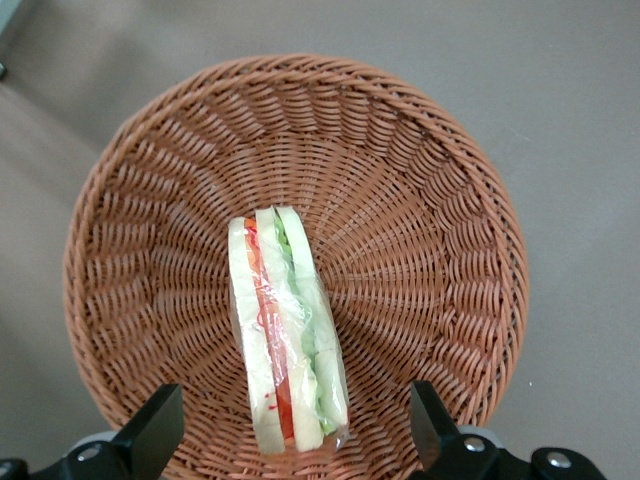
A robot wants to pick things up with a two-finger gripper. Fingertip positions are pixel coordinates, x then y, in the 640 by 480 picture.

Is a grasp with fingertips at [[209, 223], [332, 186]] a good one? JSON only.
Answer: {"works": false, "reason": "slips"}

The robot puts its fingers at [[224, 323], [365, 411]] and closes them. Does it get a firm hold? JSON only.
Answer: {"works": false, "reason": "slips"}

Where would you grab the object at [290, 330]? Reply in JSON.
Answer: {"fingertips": [[216, 387], [376, 347]]}

